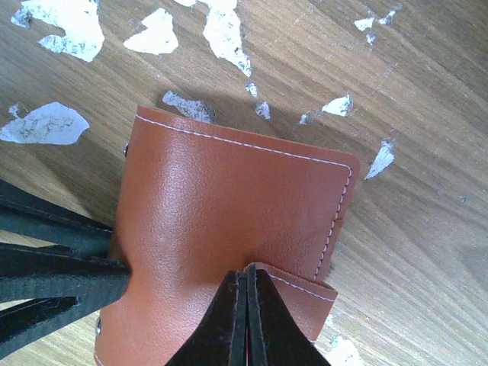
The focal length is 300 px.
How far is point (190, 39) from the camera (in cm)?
9.9
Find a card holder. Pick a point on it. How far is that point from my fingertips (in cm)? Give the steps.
Where the fingertips would meet: pixel (246, 286), depth ≈ 9.6 cm
Card holder: pixel (229, 191), depth ≈ 9.5 cm
Ahead = object depth - fingertip depth = 9.5 - 9.6 = -0.1 cm
Right of the fingertips ≈ -0.6 cm
Down from the fingertips ≈ -3.1 cm
Distance = sqrt(ahead^2 + right^2 + down^2) = sqrt((-0.1)^2 + (-0.6)^2 + (-3.1)^2) = 3.2 cm
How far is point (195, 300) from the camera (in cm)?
10.3
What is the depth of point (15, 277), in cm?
7.2
